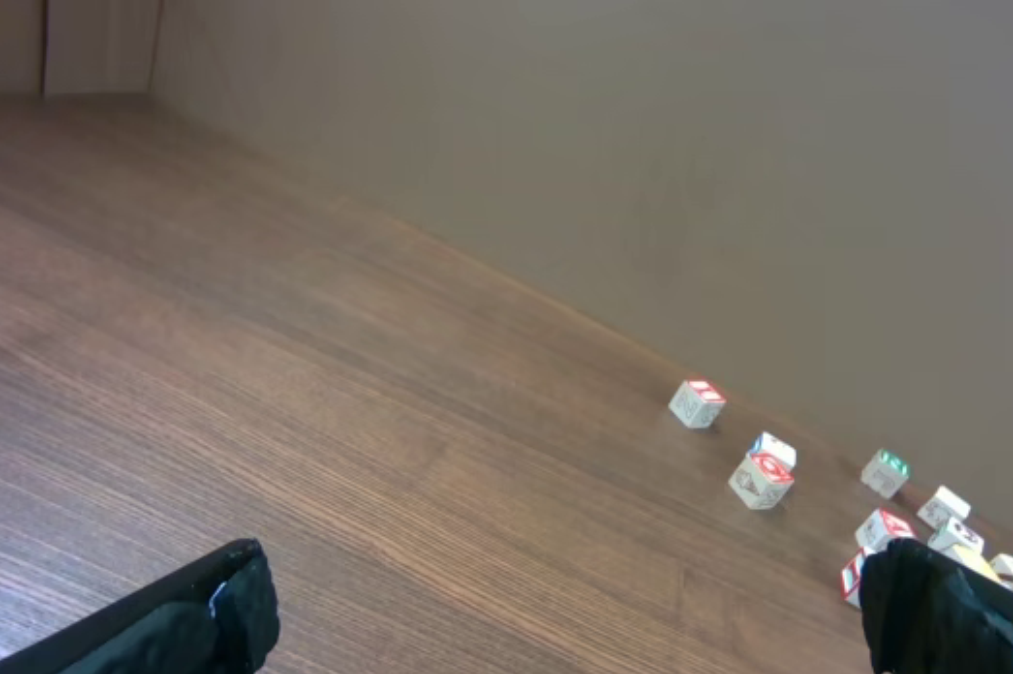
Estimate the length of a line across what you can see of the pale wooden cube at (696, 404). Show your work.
True span ≈ 3.9 cm
Opposite edges: (679, 387), (712, 420)
Span in pixels = √((712 − 679)² + (420 − 387)²) = 47 px
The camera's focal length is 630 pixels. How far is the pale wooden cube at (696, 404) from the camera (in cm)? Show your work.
Distance from the camera = focal length × true span / span in pixels = 630 × 3.9 / 47 = 52.3 cm
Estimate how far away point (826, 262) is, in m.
0.574
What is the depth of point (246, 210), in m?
0.516
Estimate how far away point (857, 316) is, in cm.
58.9
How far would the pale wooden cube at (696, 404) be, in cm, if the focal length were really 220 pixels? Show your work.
Distance from the camera = focal length × true span / span in pixels = 220 × 3.9 / 47 = 18.3 cm
